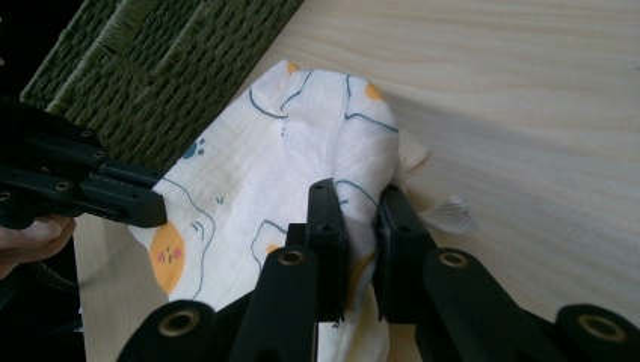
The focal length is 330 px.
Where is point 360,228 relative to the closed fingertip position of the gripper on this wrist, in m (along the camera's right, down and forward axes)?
(0.002, 0.006, -0.027)

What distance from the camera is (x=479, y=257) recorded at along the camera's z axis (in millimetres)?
150

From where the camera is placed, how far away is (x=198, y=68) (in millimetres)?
317

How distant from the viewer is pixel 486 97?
17.8 centimetres

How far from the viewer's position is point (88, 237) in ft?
1.440

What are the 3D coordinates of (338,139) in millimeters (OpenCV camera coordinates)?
(7, -15, 117)

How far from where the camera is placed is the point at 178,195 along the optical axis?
0.575ft

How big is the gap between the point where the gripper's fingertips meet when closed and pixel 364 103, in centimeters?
3.4

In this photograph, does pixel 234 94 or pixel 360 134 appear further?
pixel 234 94

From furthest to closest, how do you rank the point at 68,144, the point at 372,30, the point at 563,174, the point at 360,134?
the point at 372,30
the point at 68,144
the point at 563,174
the point at 360,134

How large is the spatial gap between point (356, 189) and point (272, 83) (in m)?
0.109

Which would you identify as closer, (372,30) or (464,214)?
(464,214)

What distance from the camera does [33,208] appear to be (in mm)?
160

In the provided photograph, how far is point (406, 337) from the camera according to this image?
0.146m

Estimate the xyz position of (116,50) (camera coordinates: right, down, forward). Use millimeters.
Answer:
(-171, -110, 275)

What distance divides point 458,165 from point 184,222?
0.150m

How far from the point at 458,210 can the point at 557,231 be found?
0.039 m

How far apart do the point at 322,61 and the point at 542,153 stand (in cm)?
18.4

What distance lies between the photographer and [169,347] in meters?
0.049

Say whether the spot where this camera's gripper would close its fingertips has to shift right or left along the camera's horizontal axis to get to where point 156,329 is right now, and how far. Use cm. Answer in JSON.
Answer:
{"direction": "left", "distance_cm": 3.5}

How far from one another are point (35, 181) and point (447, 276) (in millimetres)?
198

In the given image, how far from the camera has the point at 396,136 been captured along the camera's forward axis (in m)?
0.105

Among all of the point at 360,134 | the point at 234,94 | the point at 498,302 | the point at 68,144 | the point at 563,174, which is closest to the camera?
the point at 498,302

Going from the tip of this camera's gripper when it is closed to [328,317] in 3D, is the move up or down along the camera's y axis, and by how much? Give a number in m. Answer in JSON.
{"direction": "down", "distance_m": 0.026}

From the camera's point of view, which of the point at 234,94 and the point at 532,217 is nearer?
the point at 532,217

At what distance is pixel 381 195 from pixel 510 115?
113 mm

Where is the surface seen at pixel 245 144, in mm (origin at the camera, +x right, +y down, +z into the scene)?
(-39, -19, 174)
